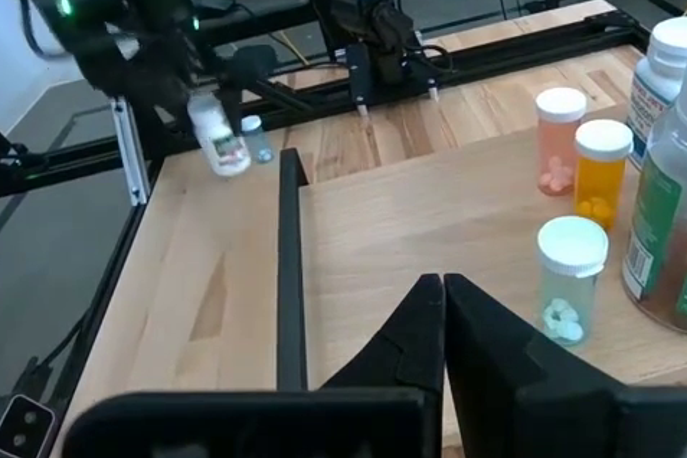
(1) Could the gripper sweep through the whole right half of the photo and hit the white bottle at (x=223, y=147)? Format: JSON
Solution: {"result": "no"}
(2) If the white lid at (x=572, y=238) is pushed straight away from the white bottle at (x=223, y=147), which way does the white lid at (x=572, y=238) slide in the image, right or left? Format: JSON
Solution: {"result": "right"}
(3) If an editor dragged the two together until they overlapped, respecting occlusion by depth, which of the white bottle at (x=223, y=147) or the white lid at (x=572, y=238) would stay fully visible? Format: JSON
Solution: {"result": "the white lid"}
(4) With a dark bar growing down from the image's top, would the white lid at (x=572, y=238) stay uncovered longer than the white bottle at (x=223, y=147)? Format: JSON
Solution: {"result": "yes"}
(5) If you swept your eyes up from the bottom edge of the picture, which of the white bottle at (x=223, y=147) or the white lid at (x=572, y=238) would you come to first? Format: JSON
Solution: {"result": "the white lid"}
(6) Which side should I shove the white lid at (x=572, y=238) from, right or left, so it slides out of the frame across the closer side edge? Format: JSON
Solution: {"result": "left"}
